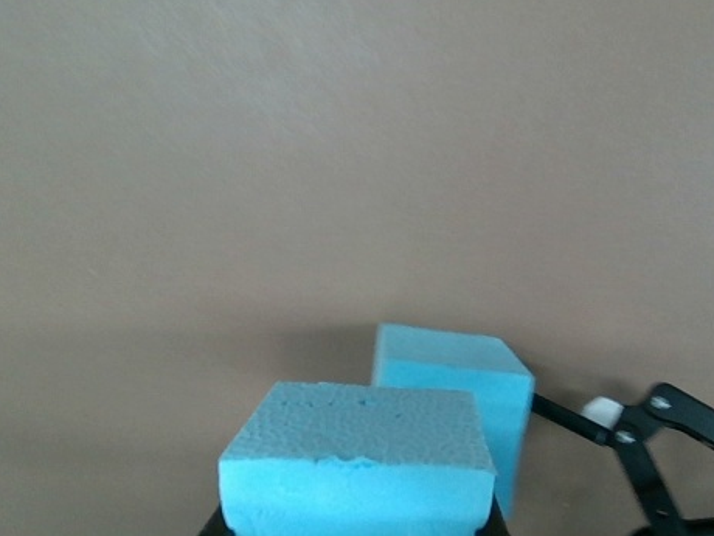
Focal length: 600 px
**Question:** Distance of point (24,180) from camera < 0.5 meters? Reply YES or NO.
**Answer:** YES

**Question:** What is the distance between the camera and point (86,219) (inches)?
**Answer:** The depth is 11.0 inches.

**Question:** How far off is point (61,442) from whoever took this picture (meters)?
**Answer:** Depth: 0.296 meters.

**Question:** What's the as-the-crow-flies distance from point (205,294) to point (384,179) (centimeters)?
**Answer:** 9.8 centimeters or so.

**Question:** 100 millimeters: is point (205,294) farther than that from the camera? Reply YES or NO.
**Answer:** YES

